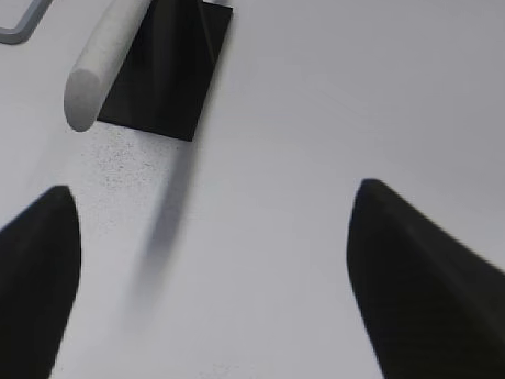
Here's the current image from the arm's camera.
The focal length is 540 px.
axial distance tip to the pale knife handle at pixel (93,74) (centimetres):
14
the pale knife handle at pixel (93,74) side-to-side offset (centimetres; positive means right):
-6
